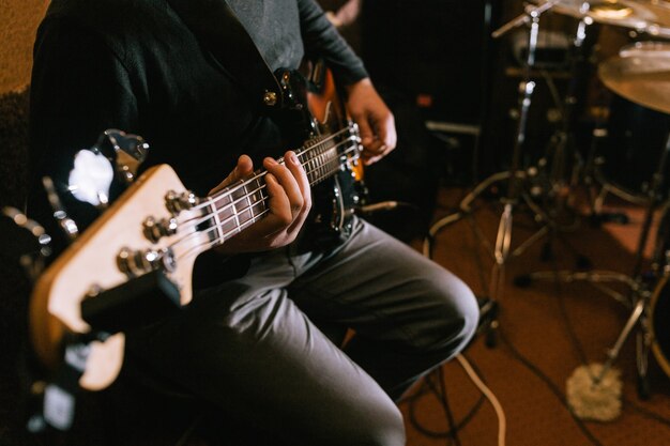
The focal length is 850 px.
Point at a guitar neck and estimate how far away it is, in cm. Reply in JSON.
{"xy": [255, 190], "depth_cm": 126.4}
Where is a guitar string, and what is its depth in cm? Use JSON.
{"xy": [232, 217], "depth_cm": 120.2}
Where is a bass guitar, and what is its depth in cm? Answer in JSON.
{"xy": [187, 227], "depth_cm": 111.4}
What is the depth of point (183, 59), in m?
1.390
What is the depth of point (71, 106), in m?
1.263
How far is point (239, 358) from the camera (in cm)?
139.1
